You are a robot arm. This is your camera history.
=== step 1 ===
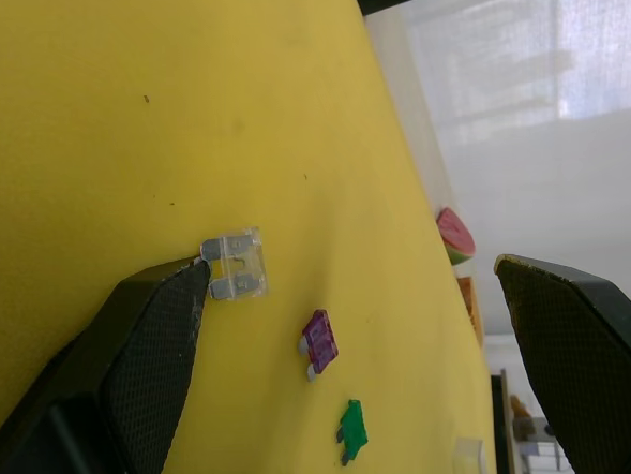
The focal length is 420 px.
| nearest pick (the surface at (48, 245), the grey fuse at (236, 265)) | the surface at (48, 245) |
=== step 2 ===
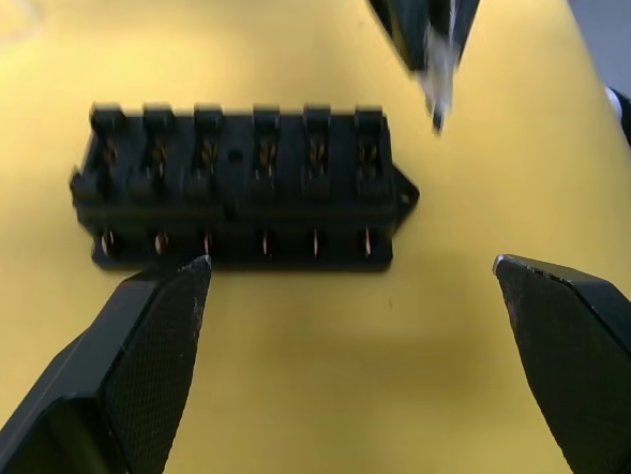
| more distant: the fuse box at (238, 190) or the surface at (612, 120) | the surface at (612, 120) |
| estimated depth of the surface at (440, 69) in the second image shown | 8 centimetres |
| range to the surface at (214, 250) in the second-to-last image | 10 centimetres |
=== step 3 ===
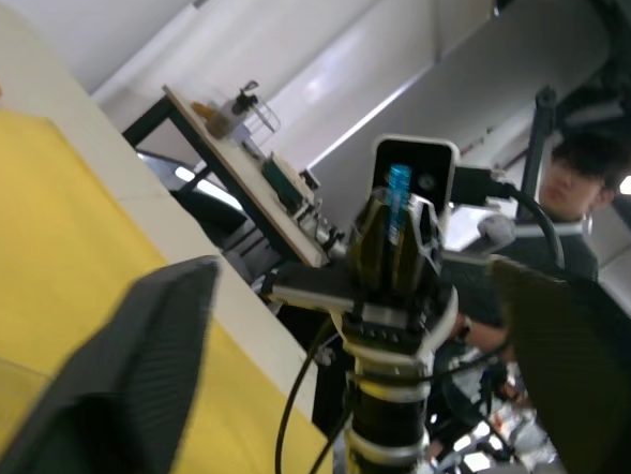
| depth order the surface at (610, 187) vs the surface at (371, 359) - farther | the surface at (610, 187) |
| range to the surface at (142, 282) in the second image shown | 7 centimetres |
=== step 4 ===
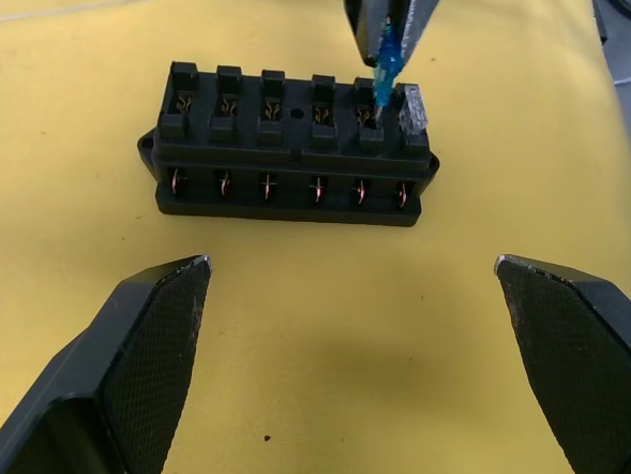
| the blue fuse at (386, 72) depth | 10 centimetres |
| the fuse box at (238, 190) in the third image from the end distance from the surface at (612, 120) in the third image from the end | 14 centimetres |
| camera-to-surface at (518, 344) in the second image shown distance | 9 centimetres |
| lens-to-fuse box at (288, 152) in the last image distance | 13 centimetres |
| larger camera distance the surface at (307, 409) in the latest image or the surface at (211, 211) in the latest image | the surface at (211, 211) in the latest image |
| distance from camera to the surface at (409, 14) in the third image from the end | 8 centimetres |
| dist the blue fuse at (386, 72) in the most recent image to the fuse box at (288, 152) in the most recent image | 4 centimetres |
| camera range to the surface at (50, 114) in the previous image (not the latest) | 52 centimetres |
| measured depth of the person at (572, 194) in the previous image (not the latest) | 103 centimetres |
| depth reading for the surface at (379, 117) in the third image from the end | 12 centimetres |
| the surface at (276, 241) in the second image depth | 12 centimetres |
